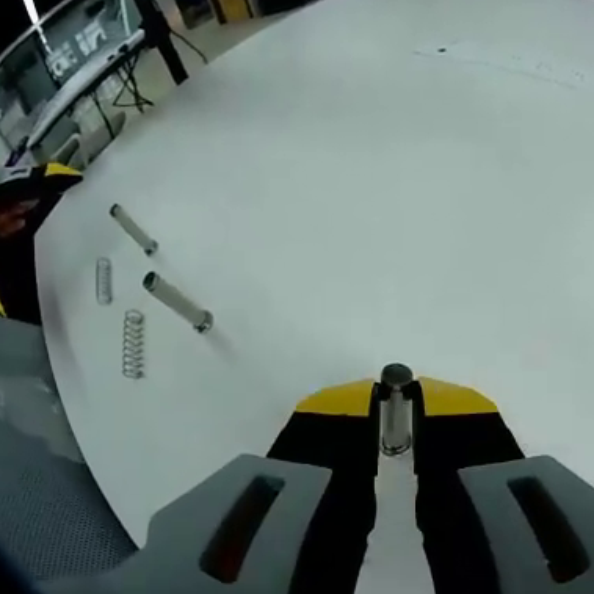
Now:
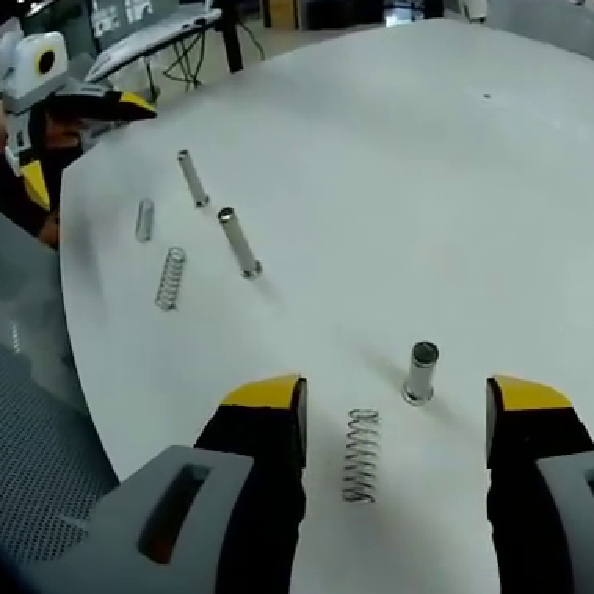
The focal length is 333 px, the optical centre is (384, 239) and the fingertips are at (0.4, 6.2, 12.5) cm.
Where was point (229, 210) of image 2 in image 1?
[153, 275]
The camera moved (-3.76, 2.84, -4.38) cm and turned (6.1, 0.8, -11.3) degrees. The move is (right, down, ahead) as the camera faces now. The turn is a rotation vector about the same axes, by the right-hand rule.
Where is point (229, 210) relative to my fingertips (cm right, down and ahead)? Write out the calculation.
In image 1: (153, 275)
Lens distortion: too large to triangulate
Depth by eye ≈ 19.7 cm
Right of the camera ≈ -9.9 cm
Down from the camera ≈ -1.8 cm
From the fingertips = (right, down, depth) - fingertips = (-9.9, -1.8, 19.7) - (0.4, 6.2, 12.5) = (-10.3, -8.0, 7.2) cm
Between the fingers? no
